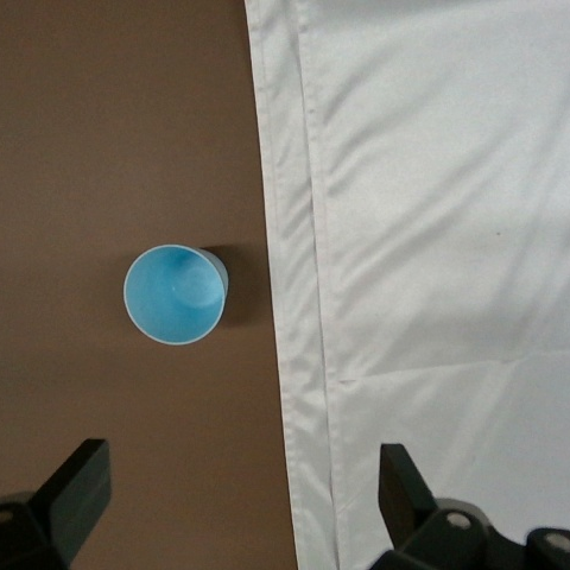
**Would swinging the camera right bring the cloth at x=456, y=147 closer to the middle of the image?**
Yes.

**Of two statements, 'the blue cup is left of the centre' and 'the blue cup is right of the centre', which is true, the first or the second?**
The first.

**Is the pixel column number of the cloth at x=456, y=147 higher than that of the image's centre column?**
Yes.

